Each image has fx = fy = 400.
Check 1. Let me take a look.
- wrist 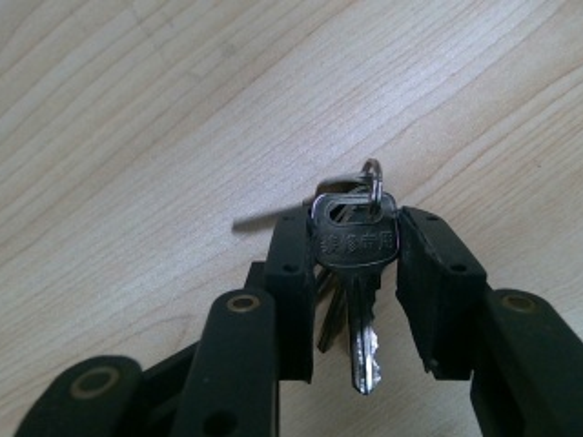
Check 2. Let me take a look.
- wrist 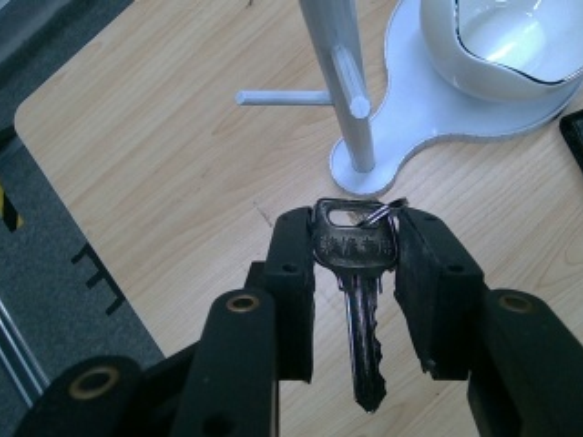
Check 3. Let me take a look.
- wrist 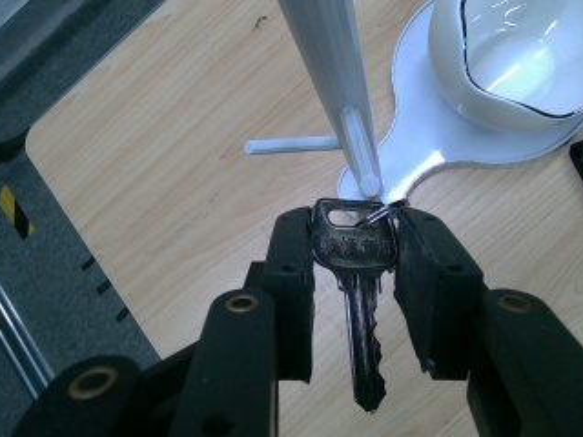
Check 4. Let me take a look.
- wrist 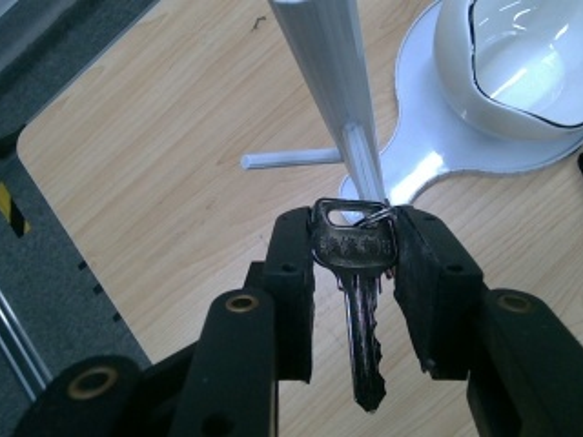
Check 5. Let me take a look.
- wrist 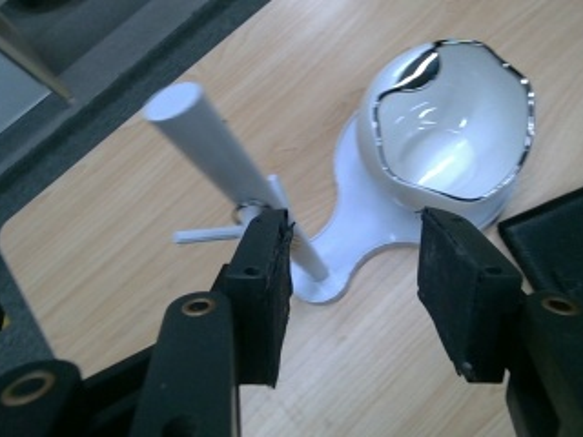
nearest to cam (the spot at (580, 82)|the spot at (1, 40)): the spot at (580, 82)
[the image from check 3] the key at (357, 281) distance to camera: 4.1 in
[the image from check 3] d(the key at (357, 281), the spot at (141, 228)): 13.1 in
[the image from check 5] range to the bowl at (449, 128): 14.2 in
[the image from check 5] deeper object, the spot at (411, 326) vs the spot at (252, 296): the spot at (411, 326)
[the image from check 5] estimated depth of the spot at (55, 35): 58.3 in
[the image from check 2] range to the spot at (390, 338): 12.4 in
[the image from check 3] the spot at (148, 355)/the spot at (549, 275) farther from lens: the spot at (148, 355)
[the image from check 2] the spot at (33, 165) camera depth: 48.2 in
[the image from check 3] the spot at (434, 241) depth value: 3.4 in
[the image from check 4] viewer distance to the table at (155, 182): 15.2 in
